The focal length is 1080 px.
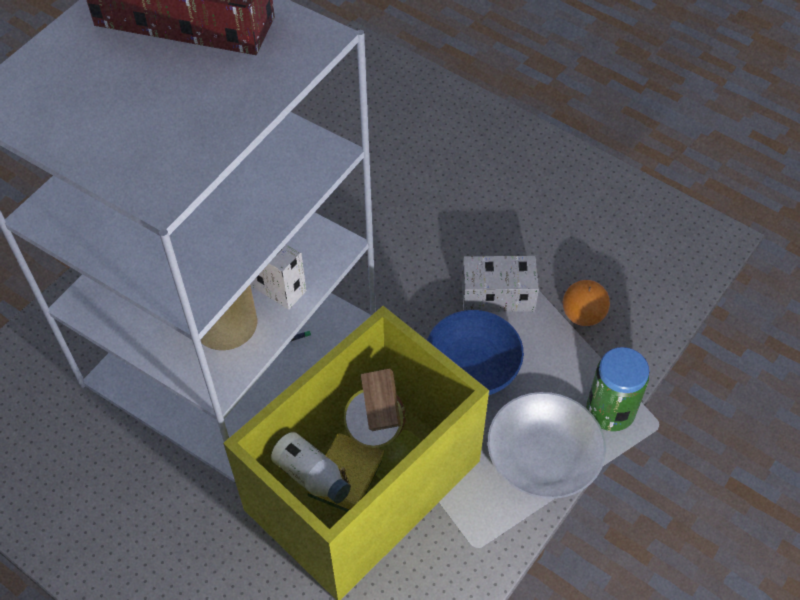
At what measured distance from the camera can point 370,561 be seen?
1515 mm

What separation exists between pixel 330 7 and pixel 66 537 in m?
2.280

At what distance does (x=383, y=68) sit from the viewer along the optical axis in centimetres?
211.6

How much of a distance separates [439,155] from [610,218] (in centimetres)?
33.4

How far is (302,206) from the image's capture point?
1.384 metres

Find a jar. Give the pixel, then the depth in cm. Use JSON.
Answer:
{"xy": [618, 388], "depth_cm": 155.8}

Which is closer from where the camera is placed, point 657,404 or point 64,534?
point 64,534

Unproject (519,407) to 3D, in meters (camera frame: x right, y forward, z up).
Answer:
(0.184, 1.660, -0.166)

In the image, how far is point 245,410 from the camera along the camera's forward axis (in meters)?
1.678

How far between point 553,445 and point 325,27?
2.409 feet

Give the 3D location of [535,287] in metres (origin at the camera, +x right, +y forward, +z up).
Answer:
(0.219, 1.738, 0.020)

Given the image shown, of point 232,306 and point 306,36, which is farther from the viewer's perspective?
point 232,306

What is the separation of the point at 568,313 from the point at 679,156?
1500 millimetres

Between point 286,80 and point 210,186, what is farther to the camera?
point 286,80

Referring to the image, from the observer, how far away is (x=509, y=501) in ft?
5.250

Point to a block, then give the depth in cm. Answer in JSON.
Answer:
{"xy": [380, 400], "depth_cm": 148.8}

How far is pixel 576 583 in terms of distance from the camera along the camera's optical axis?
237.9 cm

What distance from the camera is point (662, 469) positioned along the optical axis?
2533mm

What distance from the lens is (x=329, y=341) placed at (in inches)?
68.84
